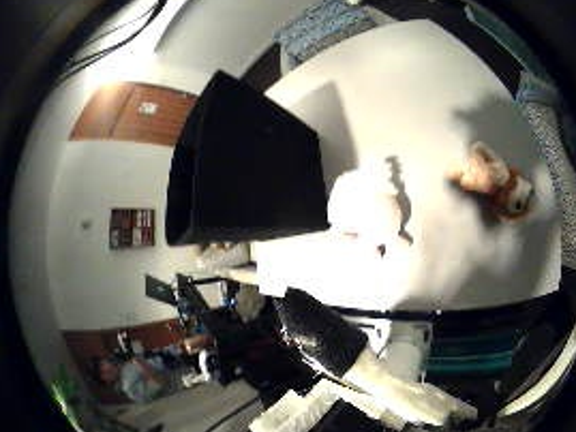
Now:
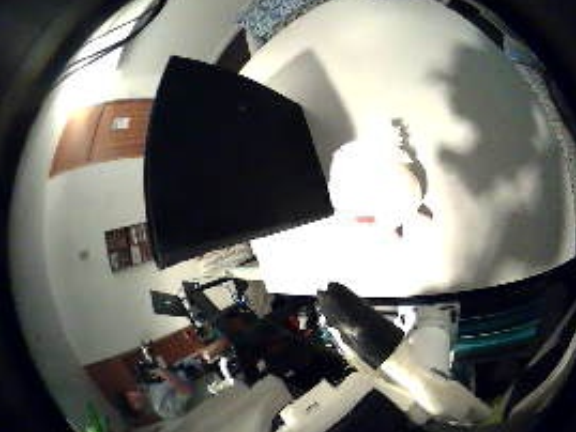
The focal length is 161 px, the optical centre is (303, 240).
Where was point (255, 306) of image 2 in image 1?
[243, 311]
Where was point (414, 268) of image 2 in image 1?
[392, 285]
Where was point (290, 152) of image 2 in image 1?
[300, 172]
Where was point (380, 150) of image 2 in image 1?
[371, 181]
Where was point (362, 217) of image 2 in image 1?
[351, 233]
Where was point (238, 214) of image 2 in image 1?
[253, 214]
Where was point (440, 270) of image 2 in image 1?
[415, 289]
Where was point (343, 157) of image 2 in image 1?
[343, 182]
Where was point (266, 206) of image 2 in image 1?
[275, 212]
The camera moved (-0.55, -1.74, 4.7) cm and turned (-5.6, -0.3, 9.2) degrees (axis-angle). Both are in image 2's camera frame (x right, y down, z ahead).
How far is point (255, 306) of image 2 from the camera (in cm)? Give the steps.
Match in image 1: (243, 311)
Lens distortion: too large to triangulate
Depth by eye ≈ 137.6 cm
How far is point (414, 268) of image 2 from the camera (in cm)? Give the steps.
Match in image 1: (392, 285)
Lens distortion: too large to triangulate
Depth by eye ≈ 23.7 cm
